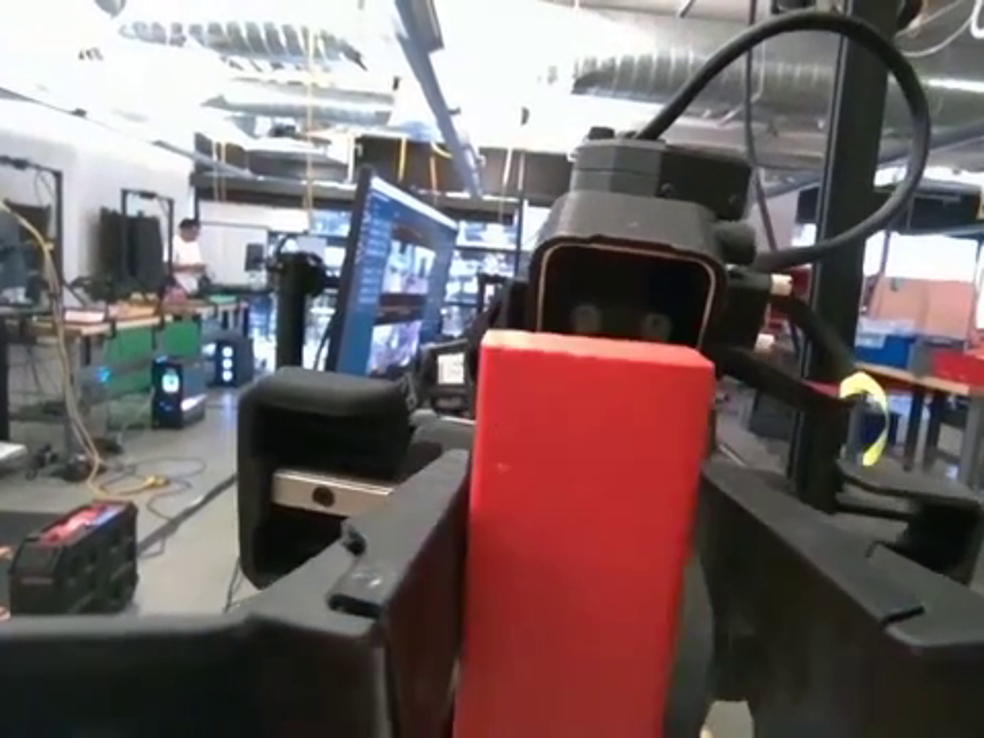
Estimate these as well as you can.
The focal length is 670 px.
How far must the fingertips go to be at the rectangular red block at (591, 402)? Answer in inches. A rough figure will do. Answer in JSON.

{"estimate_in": 1}

